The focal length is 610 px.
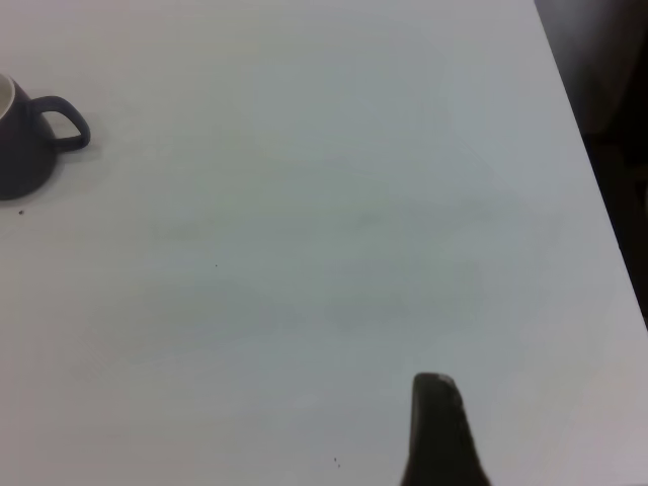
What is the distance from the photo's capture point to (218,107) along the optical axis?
24.15 inches

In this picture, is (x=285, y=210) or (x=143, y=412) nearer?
(x=143, y=412)

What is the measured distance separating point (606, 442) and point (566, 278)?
0.13 meters

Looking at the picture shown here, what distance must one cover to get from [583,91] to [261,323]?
0.94 metres

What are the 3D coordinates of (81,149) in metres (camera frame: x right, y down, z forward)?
(-0.226, -0.094, 0.591)

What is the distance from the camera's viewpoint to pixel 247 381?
0.48 metres

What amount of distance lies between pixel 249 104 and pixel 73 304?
0.25m

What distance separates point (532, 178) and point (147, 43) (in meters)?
0.42

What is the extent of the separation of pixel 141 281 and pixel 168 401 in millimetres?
108

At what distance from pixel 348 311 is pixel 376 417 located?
0.09m

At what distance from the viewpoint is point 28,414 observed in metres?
0.47

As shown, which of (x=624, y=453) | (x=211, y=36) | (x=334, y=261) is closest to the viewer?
(x=624, y=453)

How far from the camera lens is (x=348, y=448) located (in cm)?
45.2

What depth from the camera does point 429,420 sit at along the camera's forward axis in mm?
104

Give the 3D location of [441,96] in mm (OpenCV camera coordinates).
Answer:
(122, -151, 614)

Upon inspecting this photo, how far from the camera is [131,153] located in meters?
0.59

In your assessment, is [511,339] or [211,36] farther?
[211,36]

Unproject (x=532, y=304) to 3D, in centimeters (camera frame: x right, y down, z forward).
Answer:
(17.4, 4.6, 50.4)

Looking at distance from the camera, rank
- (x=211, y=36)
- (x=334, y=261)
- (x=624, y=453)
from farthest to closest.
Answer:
(x=211, y=36)
(x=334, y=261)
(x=624, y=453)

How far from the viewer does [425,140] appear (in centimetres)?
58.8

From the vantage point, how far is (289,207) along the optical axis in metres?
0.56

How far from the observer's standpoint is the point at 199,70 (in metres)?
0.64

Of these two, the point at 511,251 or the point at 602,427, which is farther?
the point at 511,251
